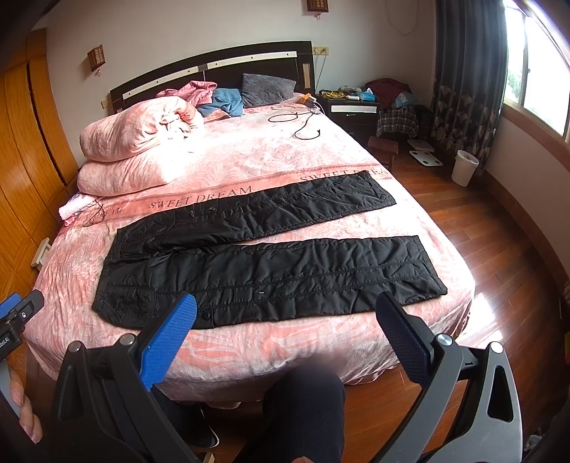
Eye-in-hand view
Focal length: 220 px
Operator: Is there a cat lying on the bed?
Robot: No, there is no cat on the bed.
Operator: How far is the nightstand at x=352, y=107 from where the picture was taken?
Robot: 1644 millimeters.
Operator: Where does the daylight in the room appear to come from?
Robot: It comes from the window on the right side.
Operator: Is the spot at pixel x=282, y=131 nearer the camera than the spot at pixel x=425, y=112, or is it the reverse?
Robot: The spot at pixel x=282, y=131.
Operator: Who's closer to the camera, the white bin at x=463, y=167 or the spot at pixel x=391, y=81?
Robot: The white bin at x=463, y=167.
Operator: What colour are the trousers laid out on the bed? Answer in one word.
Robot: Black
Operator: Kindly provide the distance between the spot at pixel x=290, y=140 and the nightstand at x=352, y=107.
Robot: 1061 millimeters.
